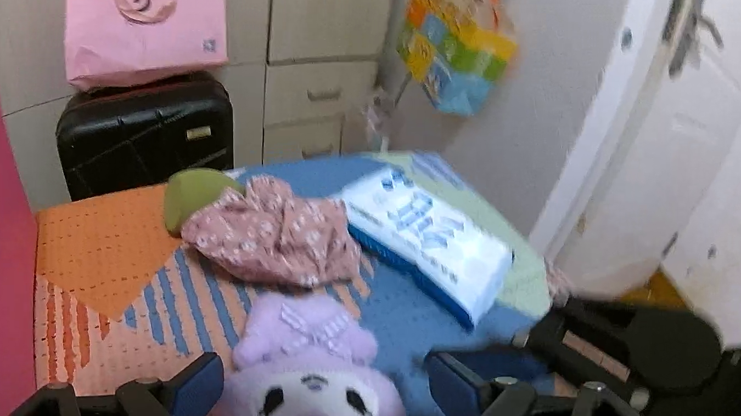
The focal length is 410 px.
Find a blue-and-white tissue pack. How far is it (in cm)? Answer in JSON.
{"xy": [426, 238], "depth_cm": 25.2}
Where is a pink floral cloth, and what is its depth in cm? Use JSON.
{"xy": [270, 235], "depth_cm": 20.2}
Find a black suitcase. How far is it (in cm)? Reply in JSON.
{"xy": [118, 139], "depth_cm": 66.4}
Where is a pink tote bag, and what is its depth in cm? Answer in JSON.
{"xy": [145, 18], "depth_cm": 61.6}
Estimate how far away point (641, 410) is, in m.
0.103
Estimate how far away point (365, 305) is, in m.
0.232
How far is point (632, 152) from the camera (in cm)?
62.8
